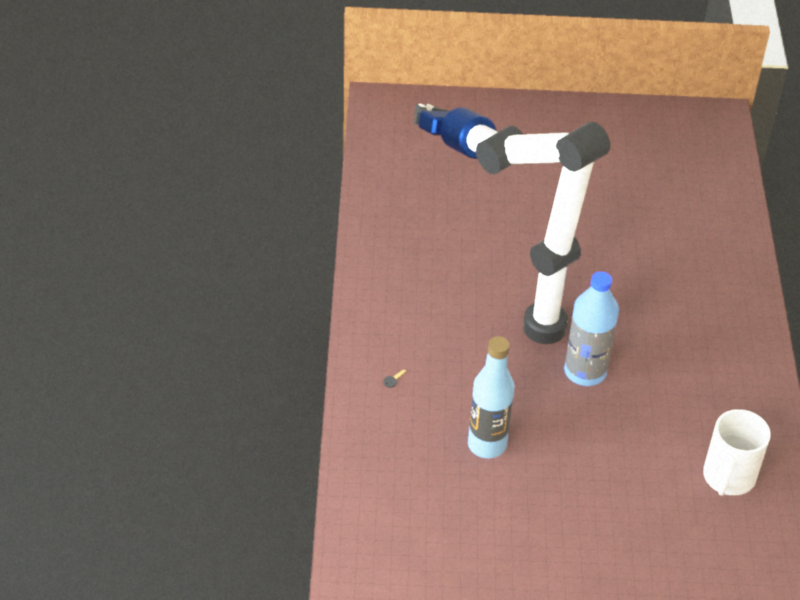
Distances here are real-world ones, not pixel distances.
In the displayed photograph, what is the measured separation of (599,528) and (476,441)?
0.227 meters

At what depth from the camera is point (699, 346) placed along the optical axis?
8.784ft

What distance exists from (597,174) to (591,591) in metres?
0.887

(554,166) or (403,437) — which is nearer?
(403,437)

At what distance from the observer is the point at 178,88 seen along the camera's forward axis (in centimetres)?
404.0

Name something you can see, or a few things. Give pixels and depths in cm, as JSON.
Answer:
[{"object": "mug", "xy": [736, 452], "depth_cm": 240.1}]

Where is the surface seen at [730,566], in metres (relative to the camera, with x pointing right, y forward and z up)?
(0.483, 2.387, -0.389)

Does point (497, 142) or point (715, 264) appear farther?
point (715, 264)

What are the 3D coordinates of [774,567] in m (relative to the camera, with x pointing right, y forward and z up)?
(0.547, 2.388, -0.391)

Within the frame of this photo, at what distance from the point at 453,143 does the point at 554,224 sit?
0.202 m

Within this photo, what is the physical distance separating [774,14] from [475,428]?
5.522ft

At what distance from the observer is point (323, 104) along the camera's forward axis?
4016 millimetres

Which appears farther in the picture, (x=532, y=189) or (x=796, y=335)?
(x=796, y=335)

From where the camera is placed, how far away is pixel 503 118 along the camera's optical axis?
304.9 centimetres

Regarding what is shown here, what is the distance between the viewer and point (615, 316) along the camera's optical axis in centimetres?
251.4

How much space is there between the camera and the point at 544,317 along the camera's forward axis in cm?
264.1

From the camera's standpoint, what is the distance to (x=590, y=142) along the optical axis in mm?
2348

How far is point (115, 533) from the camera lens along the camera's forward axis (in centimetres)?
313.9
